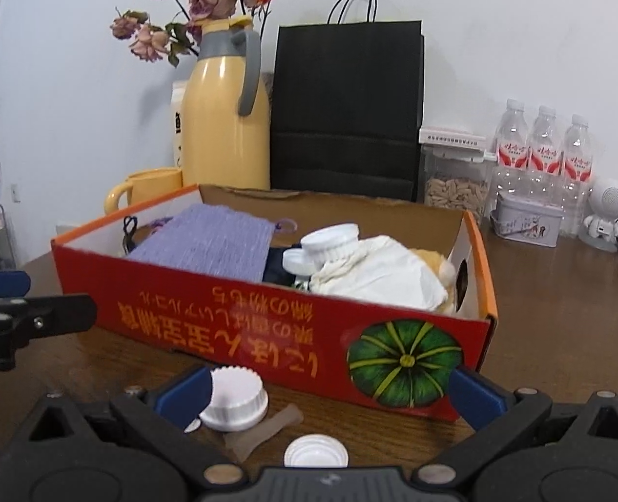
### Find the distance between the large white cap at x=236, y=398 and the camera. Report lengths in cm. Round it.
18

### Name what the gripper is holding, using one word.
Nothing

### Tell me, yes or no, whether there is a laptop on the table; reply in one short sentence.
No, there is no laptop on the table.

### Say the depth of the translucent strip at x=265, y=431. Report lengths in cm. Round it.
17

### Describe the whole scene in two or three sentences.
An open red cardboard box with upside-down Japanese writing and a green pumpkin picture sits on a dark wooden table, filled with cloth and other items. White plastic caps and a translucent strip lie in front of it, near the gripper. Behind it are a yellow pitcher, a yellow mug, flowers, a black paper bag, a clear food container and three plastic bottles against a pale wall.

